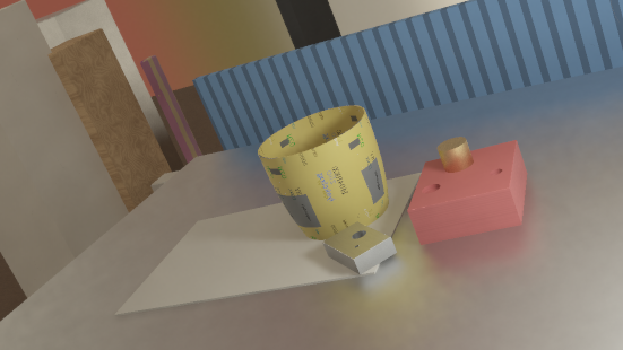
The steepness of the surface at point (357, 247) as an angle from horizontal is 0 deg.
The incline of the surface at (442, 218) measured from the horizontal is 90 deg.
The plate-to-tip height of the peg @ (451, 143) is 3.2 cm.
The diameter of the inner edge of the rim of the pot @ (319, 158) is 15.7 cm.
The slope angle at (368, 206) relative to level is 79 deg.
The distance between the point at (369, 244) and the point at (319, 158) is 13.4 cm.
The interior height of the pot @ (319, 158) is 13.6 cm.
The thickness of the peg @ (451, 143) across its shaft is 3.9 cm.
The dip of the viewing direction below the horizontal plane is 19 deg.
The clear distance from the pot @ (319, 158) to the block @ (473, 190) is 5.9 cm.
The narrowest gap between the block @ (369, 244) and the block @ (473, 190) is 3.1 cm.
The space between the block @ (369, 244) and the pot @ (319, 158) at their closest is 1.7 cm.
